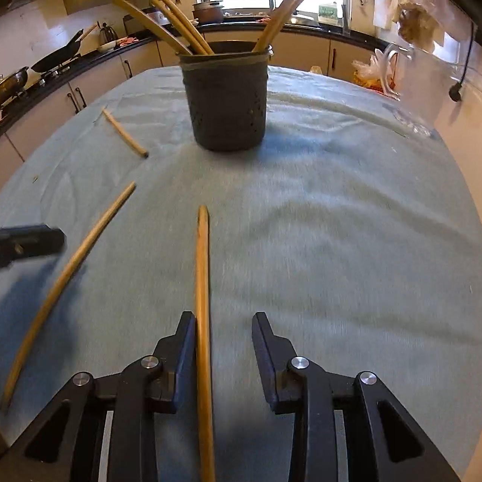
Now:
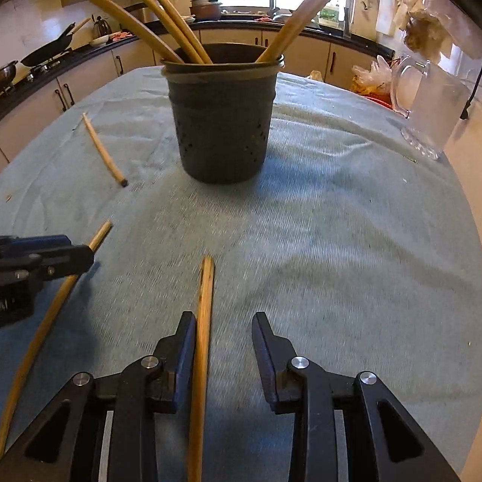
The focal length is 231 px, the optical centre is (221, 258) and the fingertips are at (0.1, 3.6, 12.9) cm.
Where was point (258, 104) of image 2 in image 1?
[254, 84]
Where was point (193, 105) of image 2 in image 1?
[202, 87]
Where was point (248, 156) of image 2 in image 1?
[248, 127]
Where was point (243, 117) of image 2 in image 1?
[242, 95]
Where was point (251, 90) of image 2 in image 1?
[248, 73]
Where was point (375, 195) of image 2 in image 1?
[365, 160]
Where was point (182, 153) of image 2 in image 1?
[195, 128]
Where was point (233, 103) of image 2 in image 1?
[233, 84]
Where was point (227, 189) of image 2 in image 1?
[233, 156]
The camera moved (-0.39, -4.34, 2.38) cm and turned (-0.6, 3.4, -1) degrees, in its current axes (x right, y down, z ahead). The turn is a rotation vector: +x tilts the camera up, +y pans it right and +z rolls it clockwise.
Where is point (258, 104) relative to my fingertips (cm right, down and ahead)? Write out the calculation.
In image 1: (254, 84)
Lens distortion: too large to triangulate
Depth ~ 12.2 cm
Right of the camera ~ 2.3 cm
Down from the camera ~ -9.8 cm
Offset = (right, down, depth) - fingertips = (2.3, -9.8, 12.2) - (0.1, 3.6, 12.9) = (2.2, -13.4, -0.7) cm
Between the fingers? no
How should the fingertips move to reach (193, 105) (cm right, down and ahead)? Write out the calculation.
In image 1: (202, 87)
Lens distortion: too large to triangulate
Depth ~ 11.9 cm
Right of the camera ~ -1.7 cm
Down from the camera ~ -9.5 cm
Offset = (right, down, depth) - fingertips = (-1.7, -9.5, 11.9) - (0.1, 3.6, 12.9) = (-1.8, -13.1, -1.0) cm
Between the fingers? no
